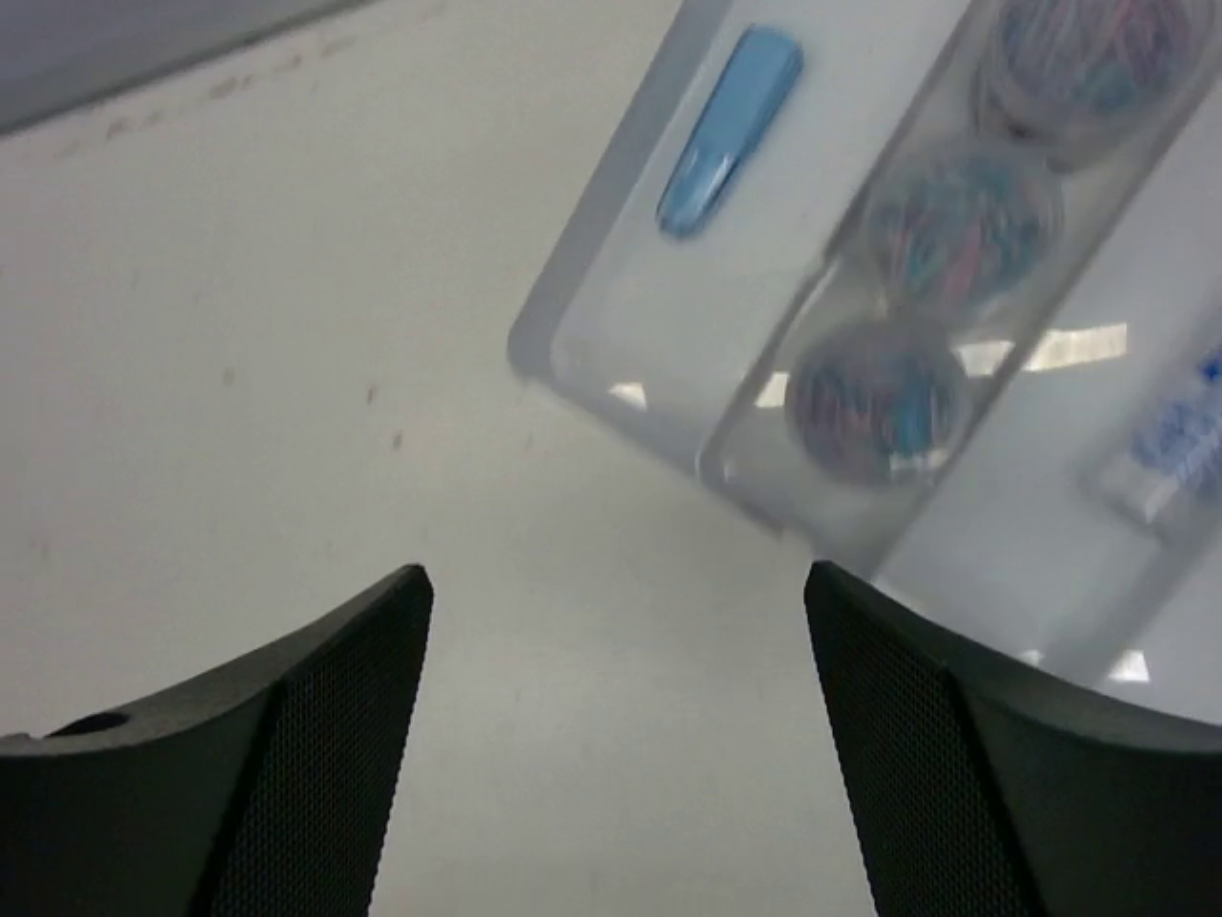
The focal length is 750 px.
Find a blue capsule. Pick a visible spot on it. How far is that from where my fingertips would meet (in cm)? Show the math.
Where the fingertips would meet: at (619, 560), depth ≈ 14.9 cm
Blue capsule: at (730, 128), depth ≈ 29.8 cm
Ahead = object depth - fingertip depth = 29.8 - 14.9 = 14.9 cm
Right of the fingertips ≈ 4.3 cm
Down from the fingertips ≈ -15.4 cm
Distance = sqrt(ahead^2 + right^2 + down^2) = sqrt(14.9^2 + 4.3^2 + (-15.4)^2) = 21.9 cm
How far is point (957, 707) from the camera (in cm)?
8.2
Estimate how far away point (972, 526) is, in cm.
29.2
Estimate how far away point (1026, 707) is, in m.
0.078
